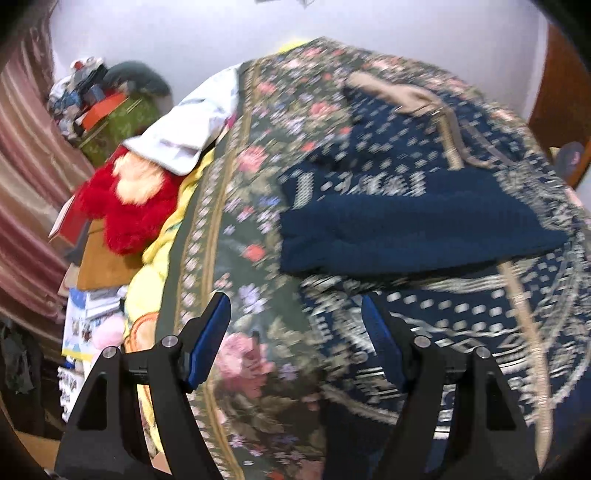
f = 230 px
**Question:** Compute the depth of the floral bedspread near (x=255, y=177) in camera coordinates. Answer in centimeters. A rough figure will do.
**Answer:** 30 cm

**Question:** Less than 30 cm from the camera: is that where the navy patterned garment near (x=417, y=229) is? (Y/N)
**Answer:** Y

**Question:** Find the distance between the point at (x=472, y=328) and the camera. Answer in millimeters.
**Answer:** 152 mm

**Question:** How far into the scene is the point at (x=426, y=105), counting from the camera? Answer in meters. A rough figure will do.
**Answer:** 0.26 m

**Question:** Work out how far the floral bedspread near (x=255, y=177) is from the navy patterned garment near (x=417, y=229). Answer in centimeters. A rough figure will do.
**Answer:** 22 cm

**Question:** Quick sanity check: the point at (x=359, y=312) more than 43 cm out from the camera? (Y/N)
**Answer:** N

